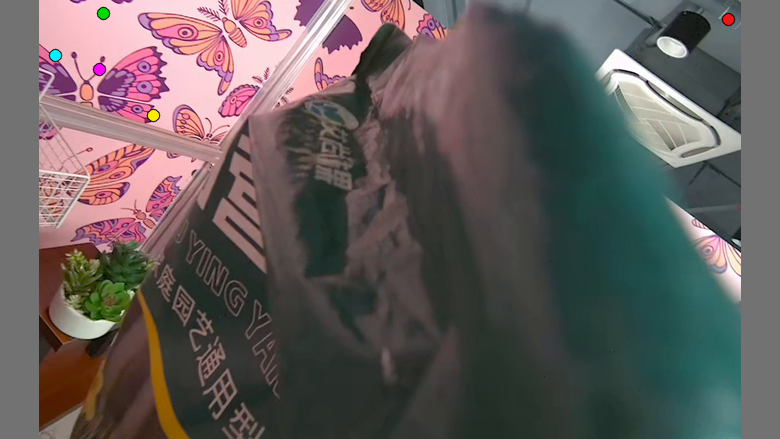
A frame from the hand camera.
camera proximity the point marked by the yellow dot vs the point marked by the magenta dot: point marked by the magenta dot
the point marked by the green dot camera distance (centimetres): 50
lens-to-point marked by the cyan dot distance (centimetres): 48
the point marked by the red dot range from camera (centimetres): 173
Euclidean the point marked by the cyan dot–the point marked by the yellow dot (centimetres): 19
